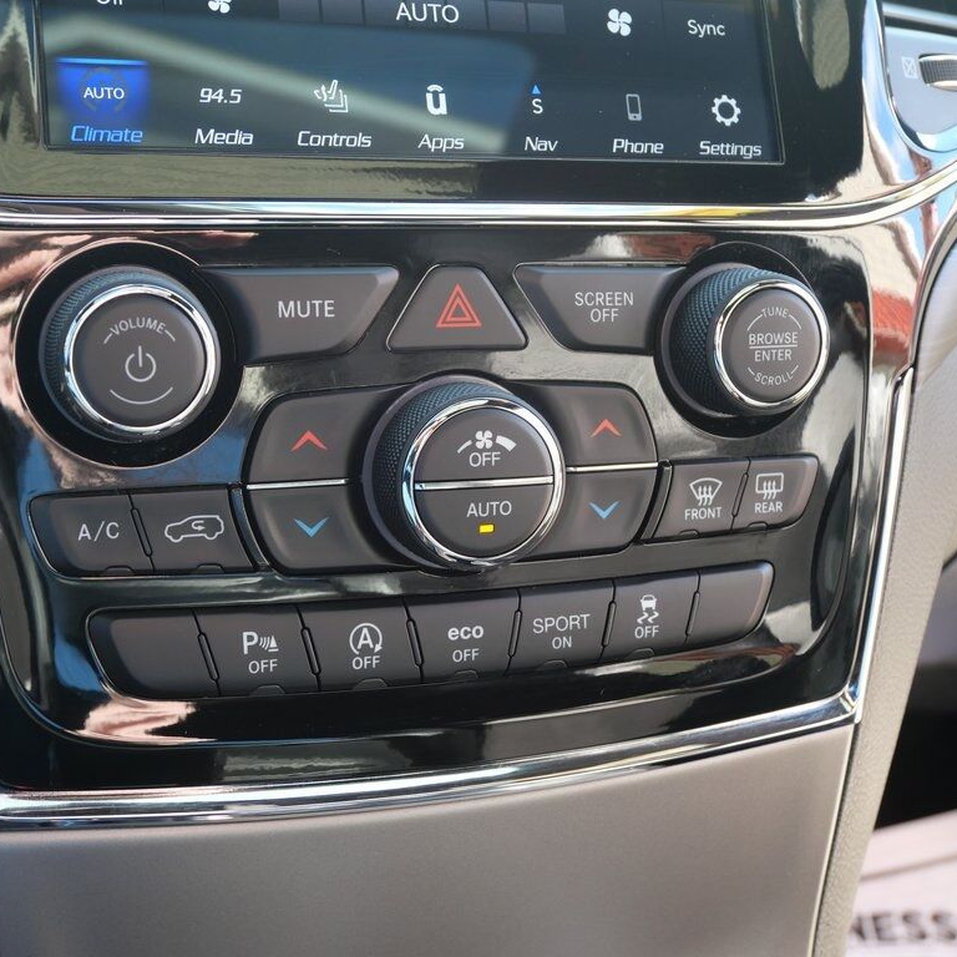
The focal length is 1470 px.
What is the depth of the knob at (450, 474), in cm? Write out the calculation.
Edge pixels: (361, 472), (564, 472)
Physical size ≈ 4.5 cm
Size in the image = 564 − 361 = 203 px
Depth = focal length × physical size / size in the image = 1470 × 4.5 / 203 = 32.6 cm
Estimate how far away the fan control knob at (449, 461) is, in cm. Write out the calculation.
Edge pixels: (359, 480), (565, 480)
Physical size ≈ 4.6 cm
Size in the image = 565 − 359 = 206 px
Depth = focal length × physical size / size in the image = 1470 × 4.6 / 206 = 32.8 cm
